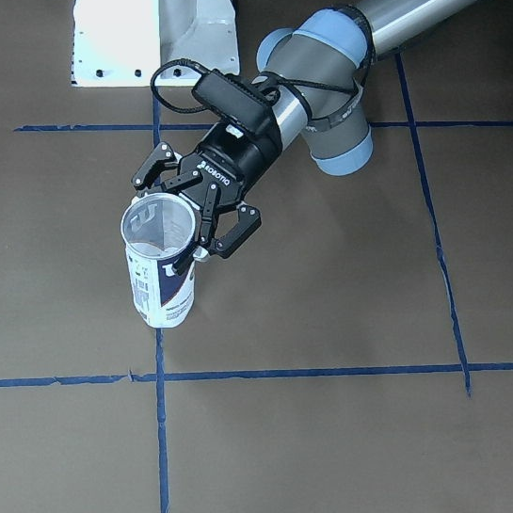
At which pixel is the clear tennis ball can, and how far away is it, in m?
(157, 227), 0.741 m
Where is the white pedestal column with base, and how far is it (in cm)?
(135, 16), 100.4 cm
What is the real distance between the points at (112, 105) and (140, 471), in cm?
56.0
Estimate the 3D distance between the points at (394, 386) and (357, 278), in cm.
16.0
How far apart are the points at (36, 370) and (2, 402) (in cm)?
5.7
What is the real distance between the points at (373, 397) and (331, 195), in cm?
30.8
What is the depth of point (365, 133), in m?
0.78
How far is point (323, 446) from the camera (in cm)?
80.8
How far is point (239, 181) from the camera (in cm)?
68.6
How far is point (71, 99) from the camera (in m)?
1.01
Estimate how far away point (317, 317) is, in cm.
88.0
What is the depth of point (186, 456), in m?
0.80
